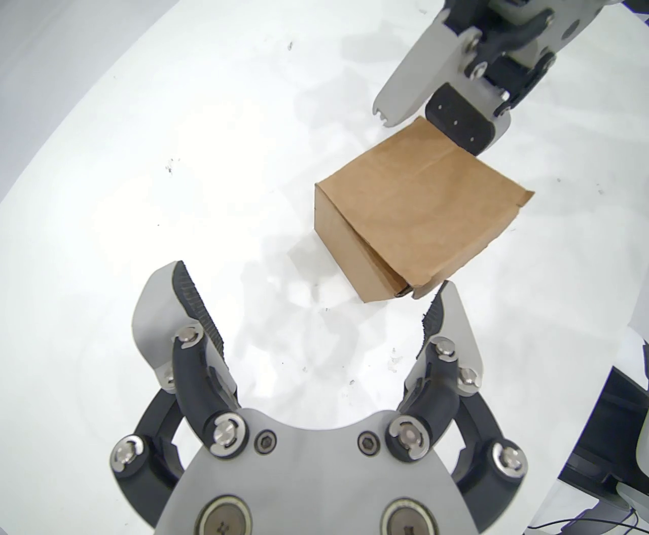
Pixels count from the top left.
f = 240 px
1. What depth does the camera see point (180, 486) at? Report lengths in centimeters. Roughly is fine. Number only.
5
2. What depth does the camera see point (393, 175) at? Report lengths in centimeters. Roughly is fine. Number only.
14
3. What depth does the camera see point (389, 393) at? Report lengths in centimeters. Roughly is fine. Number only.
20
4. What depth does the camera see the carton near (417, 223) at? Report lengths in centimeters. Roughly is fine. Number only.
13
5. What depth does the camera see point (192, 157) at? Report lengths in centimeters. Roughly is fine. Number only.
22
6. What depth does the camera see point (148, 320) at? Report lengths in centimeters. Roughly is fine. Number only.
7
